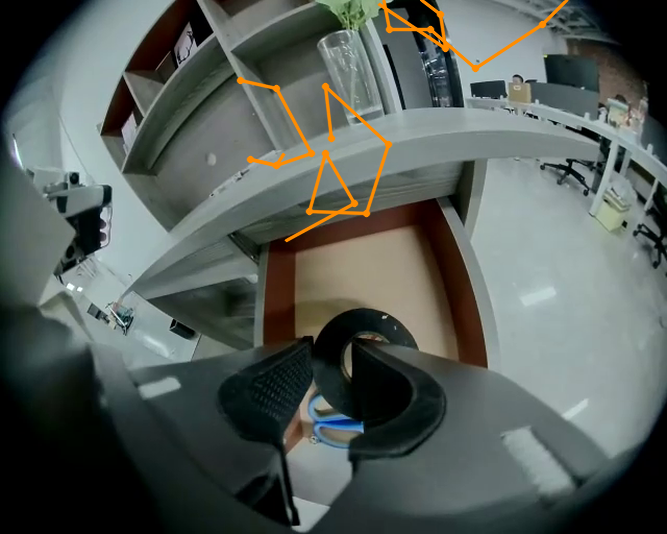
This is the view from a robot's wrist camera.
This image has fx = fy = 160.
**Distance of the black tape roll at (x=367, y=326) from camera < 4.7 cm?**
No.

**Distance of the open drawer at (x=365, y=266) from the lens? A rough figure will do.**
It's roughly 18 cm from the lens.

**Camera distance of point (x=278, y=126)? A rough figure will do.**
That's 30 cm.

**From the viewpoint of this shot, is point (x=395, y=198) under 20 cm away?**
Yes.

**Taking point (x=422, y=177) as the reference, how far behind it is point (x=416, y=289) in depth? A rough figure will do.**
Close to 5 cm.

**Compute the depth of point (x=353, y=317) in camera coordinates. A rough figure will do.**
Estimated at 11 cm.

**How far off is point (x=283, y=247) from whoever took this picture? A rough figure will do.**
I'd estimate 19 cm.

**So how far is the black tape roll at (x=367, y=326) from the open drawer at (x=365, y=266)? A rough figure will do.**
The distance is about 8 cm.

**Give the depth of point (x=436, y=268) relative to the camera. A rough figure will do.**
15 cm or so.

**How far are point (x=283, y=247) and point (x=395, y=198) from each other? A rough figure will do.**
Straight line: 14 cm.

